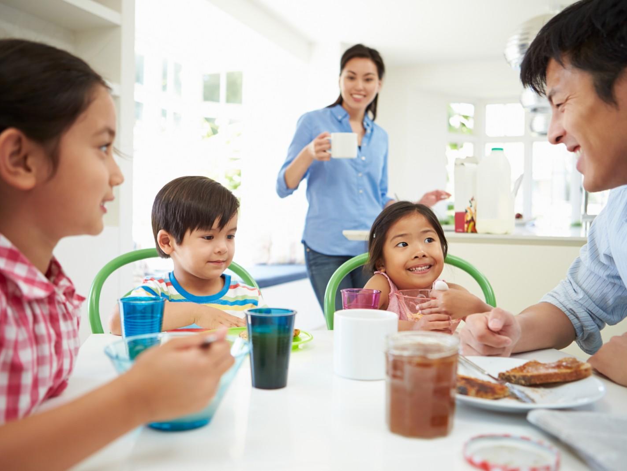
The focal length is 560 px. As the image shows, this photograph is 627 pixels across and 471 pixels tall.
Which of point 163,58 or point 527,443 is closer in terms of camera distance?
point 527,443

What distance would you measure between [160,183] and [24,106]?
4051 mm

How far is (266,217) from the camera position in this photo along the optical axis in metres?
5.82

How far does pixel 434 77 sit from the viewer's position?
24.2ft

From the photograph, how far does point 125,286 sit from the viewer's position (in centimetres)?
281

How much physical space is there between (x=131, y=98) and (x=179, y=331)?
76.9 inches

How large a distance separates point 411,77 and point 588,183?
268 inches

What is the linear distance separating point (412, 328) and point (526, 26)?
111 inches

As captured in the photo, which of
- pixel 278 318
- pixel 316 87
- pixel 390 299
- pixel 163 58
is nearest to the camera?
pixel 278 318

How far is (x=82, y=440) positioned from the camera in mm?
504

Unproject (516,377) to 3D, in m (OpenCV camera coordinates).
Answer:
(0.29, 0.20, 0.78)

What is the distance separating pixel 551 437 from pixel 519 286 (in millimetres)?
2217

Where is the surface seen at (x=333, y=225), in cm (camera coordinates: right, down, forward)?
(10, -5, 267)

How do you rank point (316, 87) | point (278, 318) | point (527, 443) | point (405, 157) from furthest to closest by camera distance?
point (405, 157) > point (316, 87) > point (278, 318) > point (527, 443)

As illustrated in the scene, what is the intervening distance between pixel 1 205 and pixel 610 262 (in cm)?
113

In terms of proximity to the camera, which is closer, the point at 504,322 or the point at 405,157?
the point at 504,322

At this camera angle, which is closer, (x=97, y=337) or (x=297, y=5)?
(x=97, y=337)

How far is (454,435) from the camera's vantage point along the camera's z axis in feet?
2.08

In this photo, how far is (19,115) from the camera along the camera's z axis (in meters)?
0.63

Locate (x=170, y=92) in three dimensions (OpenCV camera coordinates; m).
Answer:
(-1.25, -1.26, 4.89)

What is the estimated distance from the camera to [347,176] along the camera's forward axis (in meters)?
2.72

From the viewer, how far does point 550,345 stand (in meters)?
1.10

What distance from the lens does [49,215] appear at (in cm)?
68
